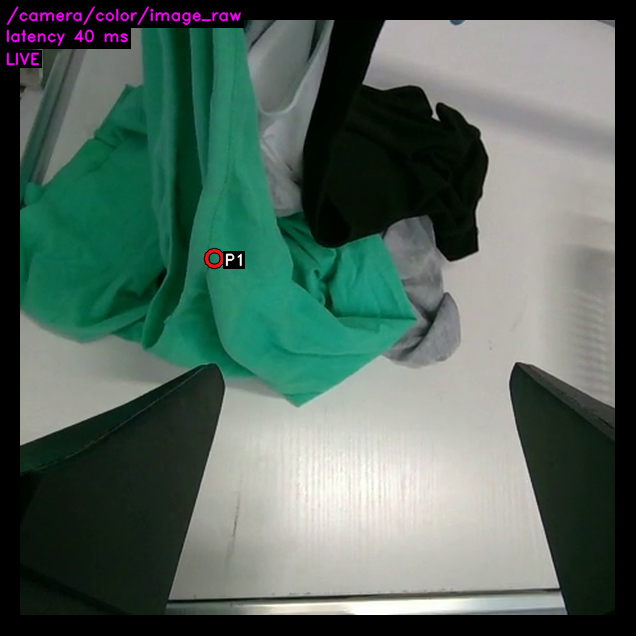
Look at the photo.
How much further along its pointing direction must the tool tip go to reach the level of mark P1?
Approx. 0.083 m
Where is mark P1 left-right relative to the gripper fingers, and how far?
Left: 0.069 m
